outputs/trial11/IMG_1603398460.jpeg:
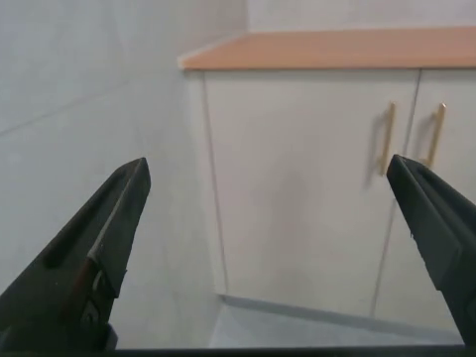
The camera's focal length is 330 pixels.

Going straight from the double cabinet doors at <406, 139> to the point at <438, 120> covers 2.4 inches.
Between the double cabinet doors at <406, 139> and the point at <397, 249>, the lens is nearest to the double cabinet doors at <406, 139>.
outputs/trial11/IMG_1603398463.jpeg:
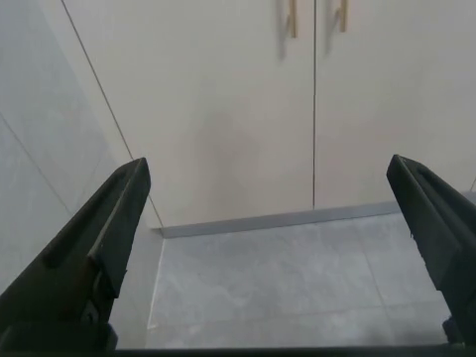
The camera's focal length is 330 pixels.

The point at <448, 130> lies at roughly 27.7 inches from the camera.
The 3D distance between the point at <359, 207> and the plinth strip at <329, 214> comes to 3.5 inches.
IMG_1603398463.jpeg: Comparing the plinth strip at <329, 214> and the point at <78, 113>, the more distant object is the plinth strip at <329, 214>.
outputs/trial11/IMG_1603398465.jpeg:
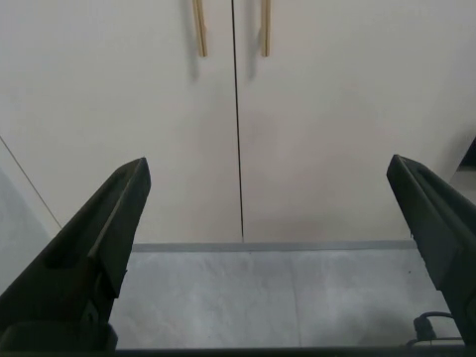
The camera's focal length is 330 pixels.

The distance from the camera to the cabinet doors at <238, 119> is 20.4 inches.
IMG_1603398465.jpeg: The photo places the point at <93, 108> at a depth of 19.9 inches.
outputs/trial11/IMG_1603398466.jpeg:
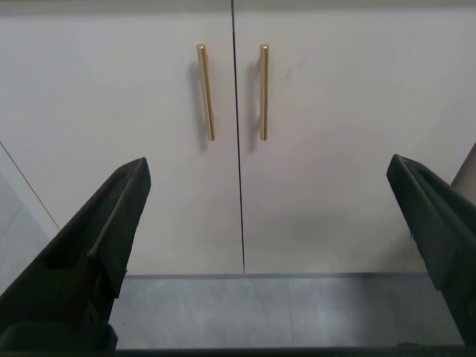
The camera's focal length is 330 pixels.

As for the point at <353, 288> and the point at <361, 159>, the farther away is the point at <353, 288>.
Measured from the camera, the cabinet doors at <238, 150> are 21.7 inches away.
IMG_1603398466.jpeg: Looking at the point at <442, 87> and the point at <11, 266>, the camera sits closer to the point at <442, 87>.
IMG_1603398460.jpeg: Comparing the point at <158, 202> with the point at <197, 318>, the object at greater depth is the point at <197, 318>.
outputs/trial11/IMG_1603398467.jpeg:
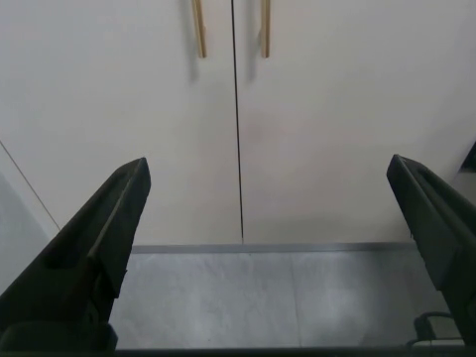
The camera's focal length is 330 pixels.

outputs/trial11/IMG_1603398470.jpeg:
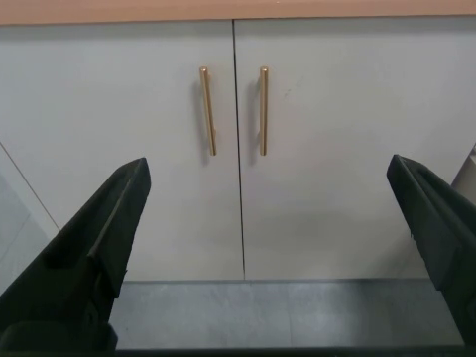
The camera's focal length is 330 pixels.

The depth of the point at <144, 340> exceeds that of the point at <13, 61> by 16.6 inches.
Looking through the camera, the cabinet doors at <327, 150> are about 21.6 inches away.
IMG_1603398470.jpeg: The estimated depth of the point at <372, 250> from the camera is 30.2 inches.
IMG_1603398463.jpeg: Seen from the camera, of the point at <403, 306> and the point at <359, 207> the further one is the point at <359, 207>.
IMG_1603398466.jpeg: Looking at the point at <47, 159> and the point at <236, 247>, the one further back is the point at <236, 247>.
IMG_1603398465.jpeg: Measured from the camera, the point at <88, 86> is 18.9 inches away.
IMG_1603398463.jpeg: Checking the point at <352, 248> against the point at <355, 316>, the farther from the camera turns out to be the point at <352, 248>.
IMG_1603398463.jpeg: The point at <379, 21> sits 21.6 inches from the camera.
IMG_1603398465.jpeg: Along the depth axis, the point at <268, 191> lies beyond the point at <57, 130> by 3.9 inches.
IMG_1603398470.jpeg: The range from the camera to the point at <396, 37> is 16.3 inches.
